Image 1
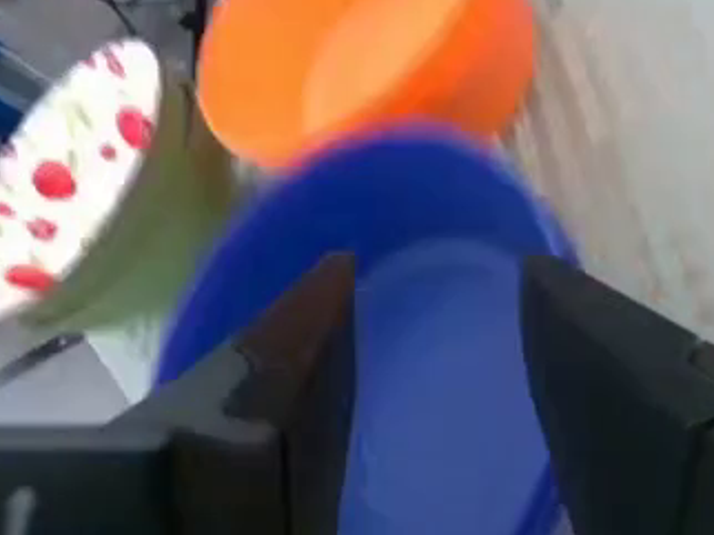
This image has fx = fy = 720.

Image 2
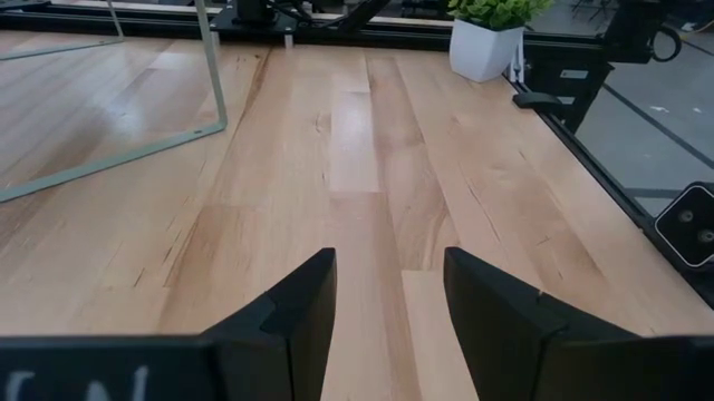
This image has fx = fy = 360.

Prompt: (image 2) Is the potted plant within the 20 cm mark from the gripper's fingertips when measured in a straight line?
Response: no

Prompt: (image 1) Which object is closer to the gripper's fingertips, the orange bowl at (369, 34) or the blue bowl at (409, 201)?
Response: the blue bowl

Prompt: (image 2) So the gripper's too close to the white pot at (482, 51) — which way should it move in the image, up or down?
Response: down

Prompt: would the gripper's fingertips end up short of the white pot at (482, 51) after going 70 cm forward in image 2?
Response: no

